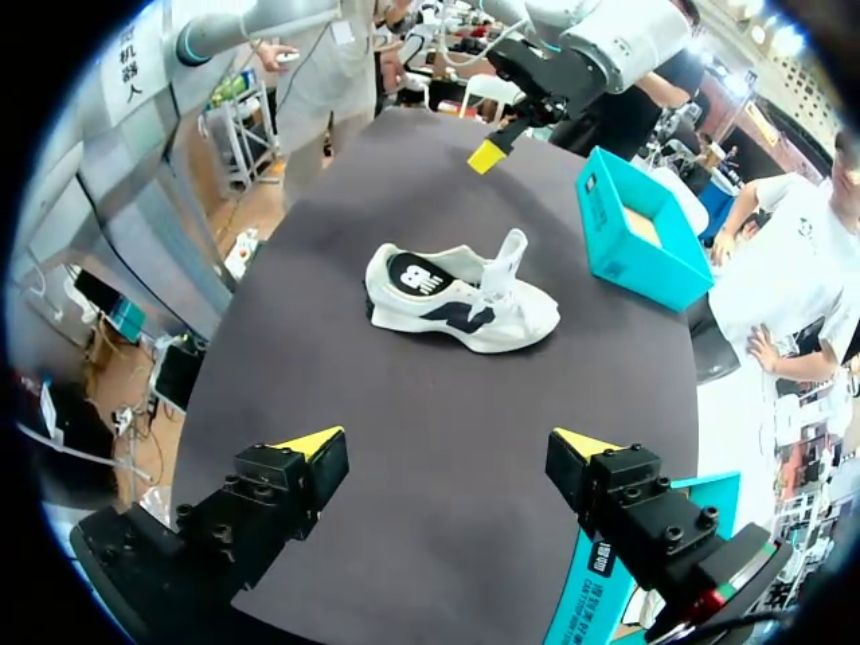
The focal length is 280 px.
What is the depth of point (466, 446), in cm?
35.9
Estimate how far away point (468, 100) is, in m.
1.335
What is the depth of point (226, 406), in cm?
31.6
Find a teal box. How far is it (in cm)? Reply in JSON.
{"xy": [673, 276], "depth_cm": 45.1}
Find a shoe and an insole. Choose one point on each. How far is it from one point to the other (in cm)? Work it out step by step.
Shoe: pixel (452, 292), depth ~ 33.2 cm
Insole: pixel (413, 274), depth ~ 36.2 cm
Offset in the image plane ~ 5.7 cm
Depth offset = 36.2 - 33.2 = 3.0 cm
Total distance = sqrt(offset in the image plane**2 + depth offset**2) = sqrt(5.7**2 + 3.0**2) = 6.4 cm
